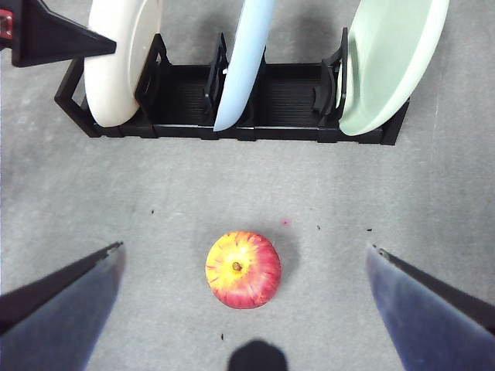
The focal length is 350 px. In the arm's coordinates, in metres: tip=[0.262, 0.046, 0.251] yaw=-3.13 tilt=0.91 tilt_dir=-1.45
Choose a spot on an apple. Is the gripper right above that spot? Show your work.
Apple: at (243, 269)
Going straight down, the gripper lands at: (284, 335)
Gap right in the image ≈ -0.031 m
Gap up in the image ≈ 0.047 m
Image right, in the arm's axes = (cos(yaw), sin(yaw)) = (cos(-3.13), sin(-3.13)) = (-1.000, -0.012)
Image up, in the arm's axes = (-sin(yaw), cos(yaw)) = (0.012, -1.000)
Move = gap right × image right + gap up × image up = -0.031 × (-1.000, -0.012) + 0.047 × (0.012, -1.000) = (0.032, -0.047) m
New position = tip + move = (0.262, 0.046) + (0.032, -0.047) = (0.294, -0.001) m
Length of the move = √(0.032² + (-0.047)²) = 0.057 m
Lined up (within 0.02 m)? 0.057 ≥ 0.02, so no
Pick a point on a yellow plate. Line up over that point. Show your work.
Yellow plate: at (119, 62)
Going straight down, the gripper lands at: (284, 335)
Gap right in the image ≈ -0.143 m
Gap up in the image ≈ 0.226 m
Image right, in the arm's axes = (cos(yaw), sin(yaw)) = (cos(-3.13), sin(-3.13)) = (-1.000, -0.012)
Image up, in the arm's axes = (-sin(yaw), cos(yaw)) = (0.012, -1.000)
Move = gap right × image right + gap up × image up = -0.143 × (-1.000, -0.012) + 0.226 × (0.012, -1.000) = (0.146, -0.224) m
New position = tip + move = (0.262, 0.046) + (0.146, -0.224) = (0.408, -0.178) m
Length of the move = √(0.146² + (-0.224)²) = 0.267 m
Already lined up (within 0.02 m)? 0.267 ≥ 0.02, so no
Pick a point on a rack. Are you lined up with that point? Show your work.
Rack: at (286, 93)
Going straight down, the gripper lands at: (284, 335)
Gap right in the image ≈ 0.014 m
Gap up in the image ≈ 0.296 m
Image right, in the arm's axes = (cos(yaw), sin(yaw)) = (cos(-3.13), sin(-3.13)) = (-1.000, -0.012)
Image up, in the arm's axes = (-sin(yaw), cos(yaw)) = (0.012, -1.000)
Move = gap right × image right + gap up × image up = 0.014 × (-1.000, -0.012) + 0.296 × (0.012, -1.000) = (-0.010, -0.296) m
New position = tip + move = (0.262, 0.046) + (-0.010, -0.296) = (0.252, -0.250) m
Length of the move = √((-0.010)² + (-0.296)²) = 0.296 m
Lined up (within 0.02 m)? 0.296 ≥ 0.02, so no
